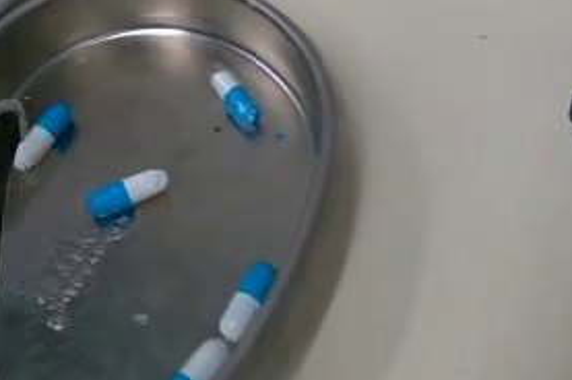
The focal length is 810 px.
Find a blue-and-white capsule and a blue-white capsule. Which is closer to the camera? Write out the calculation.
Blue-and-white capsule: at (248, 288), depth ~ 18.8 cm
Blue-white capsule: at (244, 112), depth ~ 22.4 cm
Compare the depths: 18.8 < 22.4
Answer: blue-and-white capsule
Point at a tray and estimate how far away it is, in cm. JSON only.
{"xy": [102, 308], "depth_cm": 19.4}
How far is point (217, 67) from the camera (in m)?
0.239
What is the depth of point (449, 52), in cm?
23.6
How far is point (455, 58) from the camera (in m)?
0.234
